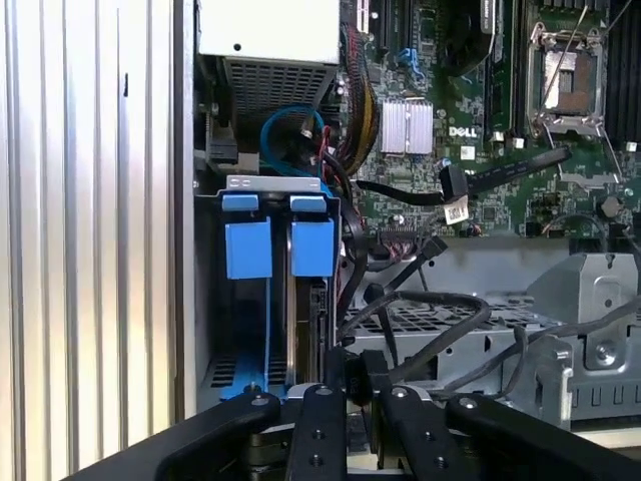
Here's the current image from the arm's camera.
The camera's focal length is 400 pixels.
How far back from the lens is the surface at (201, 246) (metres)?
approx. 0.186m

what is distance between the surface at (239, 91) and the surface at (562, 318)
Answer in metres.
approx. 0.276m

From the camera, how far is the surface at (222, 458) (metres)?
approx. 0.098m

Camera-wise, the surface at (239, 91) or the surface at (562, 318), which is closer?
the surface at (239, 91)

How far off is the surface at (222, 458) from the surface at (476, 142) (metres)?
approx. 0.328m

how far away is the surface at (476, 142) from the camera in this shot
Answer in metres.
approx. 0.346m

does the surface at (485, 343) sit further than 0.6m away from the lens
no

